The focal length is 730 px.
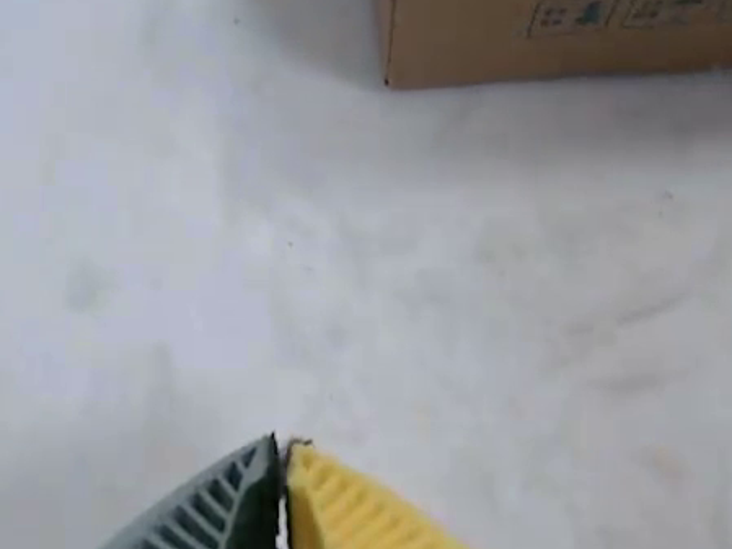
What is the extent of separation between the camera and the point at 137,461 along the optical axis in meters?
0.159

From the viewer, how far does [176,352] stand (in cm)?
16.8

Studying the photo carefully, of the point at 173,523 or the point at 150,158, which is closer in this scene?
the point at 173,523

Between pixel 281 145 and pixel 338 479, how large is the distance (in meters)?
0.100

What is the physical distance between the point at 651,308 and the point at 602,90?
61 mm

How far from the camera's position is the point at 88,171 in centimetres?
18.7

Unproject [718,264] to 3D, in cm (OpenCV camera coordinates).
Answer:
(8.4, -0.2, 18.2)

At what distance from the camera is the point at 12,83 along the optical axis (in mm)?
196

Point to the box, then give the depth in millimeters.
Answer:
(604, 8), 188 millimeters

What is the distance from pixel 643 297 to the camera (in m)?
0.179

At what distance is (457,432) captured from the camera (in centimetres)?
16.5

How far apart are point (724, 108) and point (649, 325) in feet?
0.211

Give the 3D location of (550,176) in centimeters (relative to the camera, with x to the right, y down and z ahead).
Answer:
(4.6, -2.4, 18.9)

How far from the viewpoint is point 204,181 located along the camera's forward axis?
186 millimetres

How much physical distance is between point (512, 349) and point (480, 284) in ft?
0.057

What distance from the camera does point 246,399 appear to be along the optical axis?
165 millimetres

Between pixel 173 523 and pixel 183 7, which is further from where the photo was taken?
pixel 183 7
